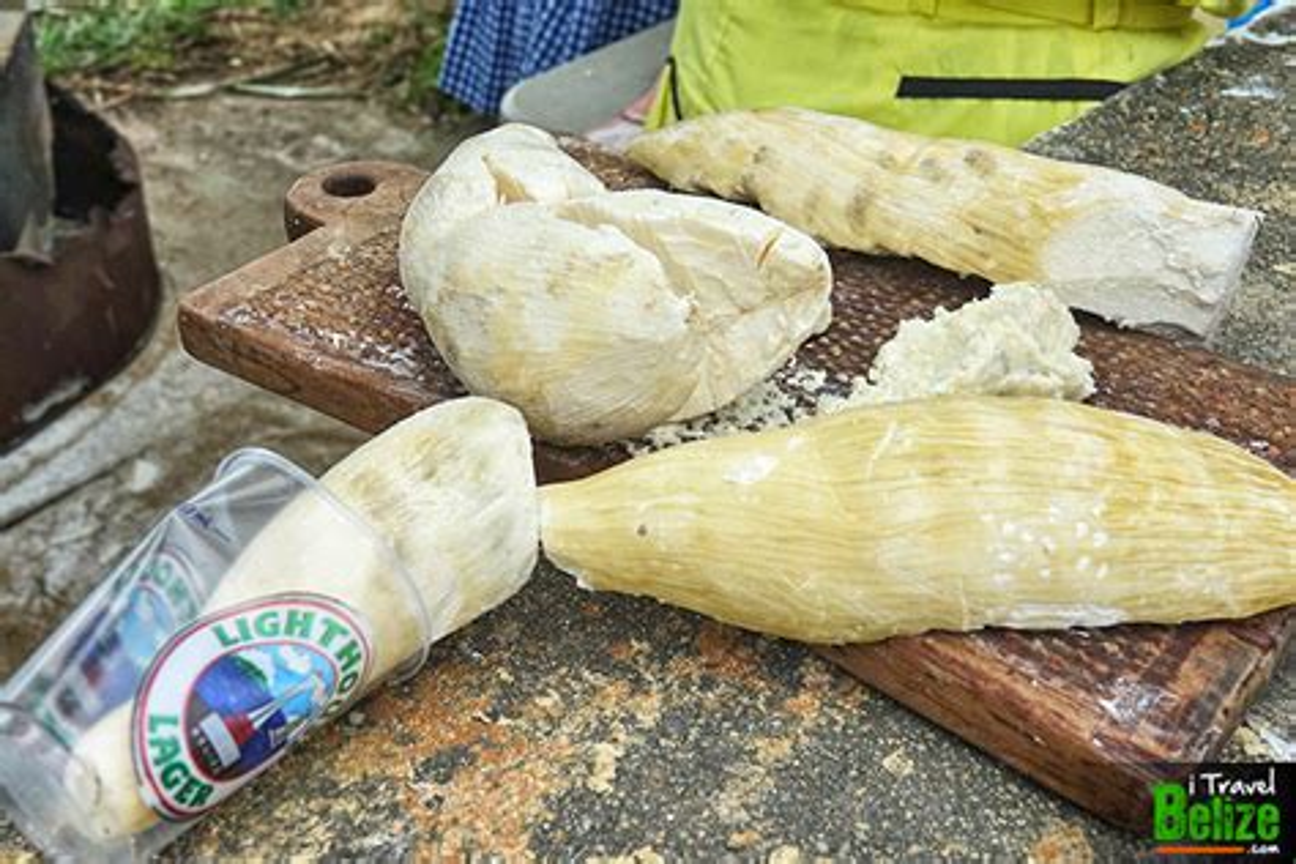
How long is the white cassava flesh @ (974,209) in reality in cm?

23.3 cm.

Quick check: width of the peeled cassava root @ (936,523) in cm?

6.8 cm.

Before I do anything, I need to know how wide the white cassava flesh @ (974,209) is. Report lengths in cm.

4.9 cm.

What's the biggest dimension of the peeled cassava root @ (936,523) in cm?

22.7 cm.

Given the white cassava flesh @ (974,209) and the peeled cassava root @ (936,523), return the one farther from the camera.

The white cassava flesh.

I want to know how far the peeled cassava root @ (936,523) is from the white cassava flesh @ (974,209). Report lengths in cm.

21.7 cm.

